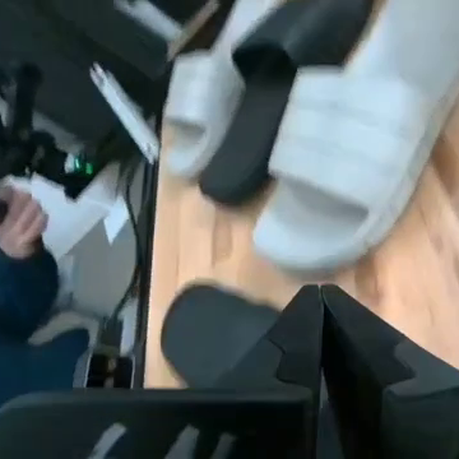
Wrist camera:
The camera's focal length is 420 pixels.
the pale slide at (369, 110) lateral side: Right.
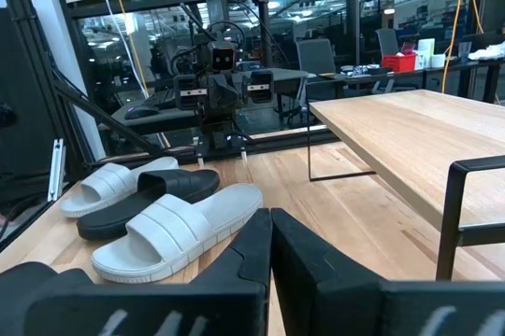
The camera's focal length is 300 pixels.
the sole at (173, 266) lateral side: Left.
